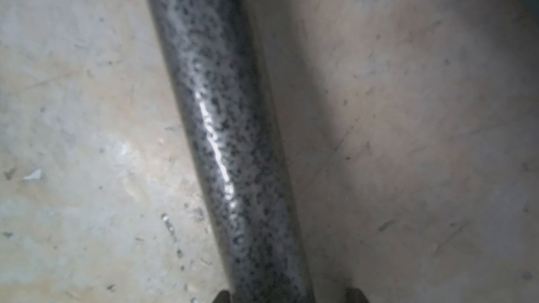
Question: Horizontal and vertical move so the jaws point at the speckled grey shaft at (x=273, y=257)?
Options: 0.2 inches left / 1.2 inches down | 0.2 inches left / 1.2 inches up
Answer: 0.2 inches left / 1.2 inches up

